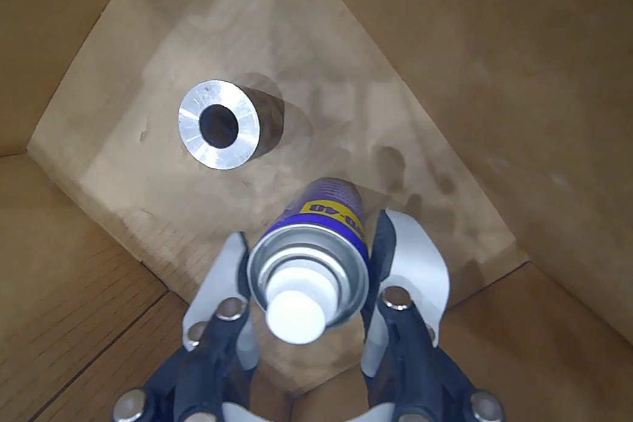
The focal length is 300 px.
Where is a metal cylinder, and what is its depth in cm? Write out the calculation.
Position in the image: (225, 125)
Opposite edges: (216, 168), (240, 86)
Apparent span = sqrt((240 - 216)**2 + (168 - 86)**2) = 85 px
Real span ~ 3.9 cm
Distance = focal length * real span / apparent span = 300 * 3.9 / 85 = 13.8 cm
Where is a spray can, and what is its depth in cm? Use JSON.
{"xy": [307, 271], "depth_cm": 8.9}
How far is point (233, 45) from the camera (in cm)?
16.3
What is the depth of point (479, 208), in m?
0.182
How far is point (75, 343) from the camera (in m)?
0.162
